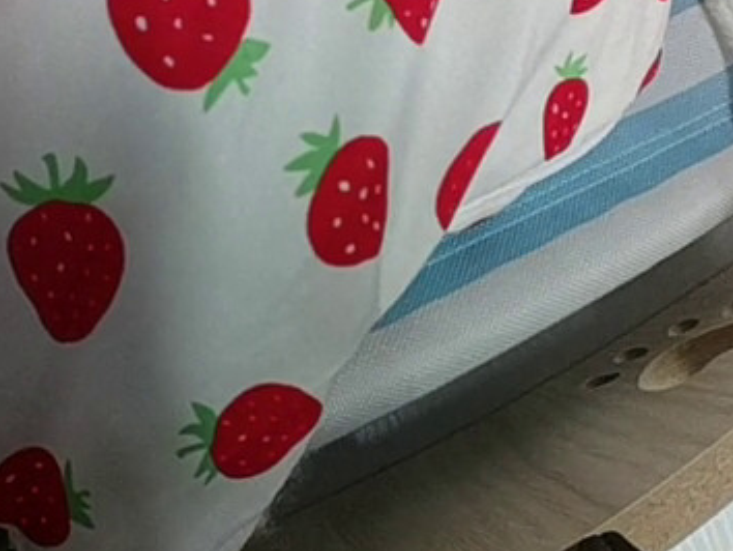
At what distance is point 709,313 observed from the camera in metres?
0.169

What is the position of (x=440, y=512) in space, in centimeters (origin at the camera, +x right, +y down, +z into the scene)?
(1.5, 4.8, 13.6)

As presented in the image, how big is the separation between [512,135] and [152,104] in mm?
63

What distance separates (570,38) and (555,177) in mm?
43

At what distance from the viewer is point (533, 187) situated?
0.153m

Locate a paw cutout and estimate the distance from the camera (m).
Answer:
[705, 353], 0.150 m

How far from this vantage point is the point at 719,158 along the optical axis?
166mm

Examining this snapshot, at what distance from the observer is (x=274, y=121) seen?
0.288 ft

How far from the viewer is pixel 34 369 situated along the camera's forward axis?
0.085 meters

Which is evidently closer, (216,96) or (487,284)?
(216,96)

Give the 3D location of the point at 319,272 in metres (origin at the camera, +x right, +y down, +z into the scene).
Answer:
(-0.006, 0.000, 0.097)

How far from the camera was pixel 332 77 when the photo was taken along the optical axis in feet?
0.293

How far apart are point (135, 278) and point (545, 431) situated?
10.1 centimetres

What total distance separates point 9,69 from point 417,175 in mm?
58

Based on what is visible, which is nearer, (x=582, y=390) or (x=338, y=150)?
(x=338, y=150)

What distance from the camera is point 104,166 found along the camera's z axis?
8.1 cm

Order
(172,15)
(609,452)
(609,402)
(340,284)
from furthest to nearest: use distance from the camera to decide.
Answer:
1. (609,402)
2. (609,452)
3. (340,284)
4. (172,15)

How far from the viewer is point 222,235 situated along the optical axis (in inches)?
3.51
